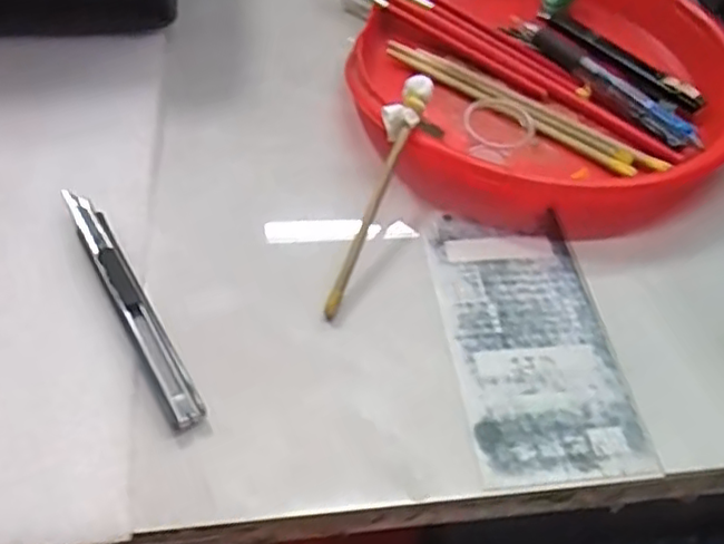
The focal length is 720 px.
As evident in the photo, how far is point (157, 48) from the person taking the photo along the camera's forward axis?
44.8 centimetres

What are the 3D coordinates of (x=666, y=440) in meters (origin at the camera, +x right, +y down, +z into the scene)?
(0.136, 0.075, 0.319)

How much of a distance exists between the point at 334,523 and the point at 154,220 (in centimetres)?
17.8

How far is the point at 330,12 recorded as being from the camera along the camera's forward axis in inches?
20.30

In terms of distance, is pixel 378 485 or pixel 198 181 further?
pixel 198 181

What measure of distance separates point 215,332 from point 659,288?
0.749ft

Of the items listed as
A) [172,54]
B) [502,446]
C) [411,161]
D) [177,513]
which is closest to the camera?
[177,513]

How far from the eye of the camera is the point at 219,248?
0.365 m

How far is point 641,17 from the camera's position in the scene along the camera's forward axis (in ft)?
1.628

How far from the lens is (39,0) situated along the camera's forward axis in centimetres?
43.1

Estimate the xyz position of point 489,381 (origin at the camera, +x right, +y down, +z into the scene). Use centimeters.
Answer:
(5.9, 5.0, 32.9)

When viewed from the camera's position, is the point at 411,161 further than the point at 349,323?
Yes

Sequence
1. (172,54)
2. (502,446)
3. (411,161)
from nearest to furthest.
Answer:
1. (502,446)
2. (411,161)
3. (172,54)

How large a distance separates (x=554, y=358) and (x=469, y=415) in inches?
2.16

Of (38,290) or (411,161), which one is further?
(411,161)

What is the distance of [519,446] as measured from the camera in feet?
1.014

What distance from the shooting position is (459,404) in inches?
12.62

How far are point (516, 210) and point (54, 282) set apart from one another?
0.240 metres

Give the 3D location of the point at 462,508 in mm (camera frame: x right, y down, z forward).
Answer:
(42, 99, 301)

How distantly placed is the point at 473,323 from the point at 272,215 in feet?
0.396

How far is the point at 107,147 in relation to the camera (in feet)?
1.271

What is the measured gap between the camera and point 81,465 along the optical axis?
0.919ft

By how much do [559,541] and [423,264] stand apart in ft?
0.955
